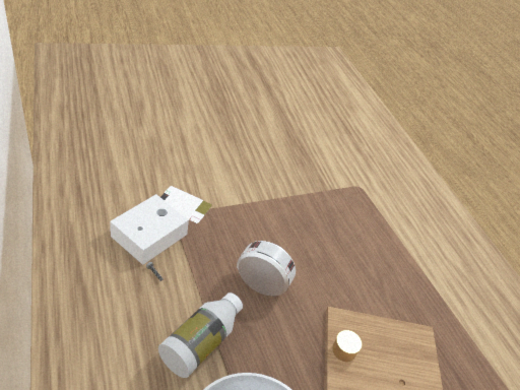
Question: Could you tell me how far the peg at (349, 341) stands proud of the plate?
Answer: 2.4 centimeters.

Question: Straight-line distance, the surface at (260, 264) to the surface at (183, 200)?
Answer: 22.8 centimeters.

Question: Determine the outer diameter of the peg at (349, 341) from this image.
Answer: 3.5 centimeters.

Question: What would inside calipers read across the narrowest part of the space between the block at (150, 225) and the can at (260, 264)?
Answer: 10.9 centimeters.

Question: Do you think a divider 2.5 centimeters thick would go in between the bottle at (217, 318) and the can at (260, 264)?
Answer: Yep.

